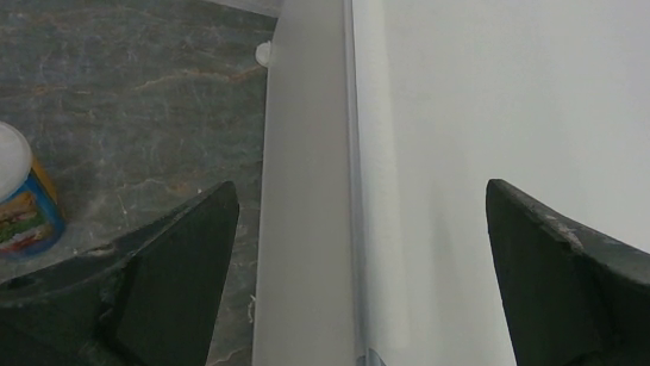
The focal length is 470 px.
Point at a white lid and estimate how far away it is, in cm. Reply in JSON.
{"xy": [4, 148], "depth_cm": 31.5}
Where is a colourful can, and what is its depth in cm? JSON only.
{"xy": [19, 211], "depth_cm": 34.0}
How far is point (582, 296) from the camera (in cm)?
7.9
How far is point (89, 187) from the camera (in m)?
0.453
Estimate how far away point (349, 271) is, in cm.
19.6
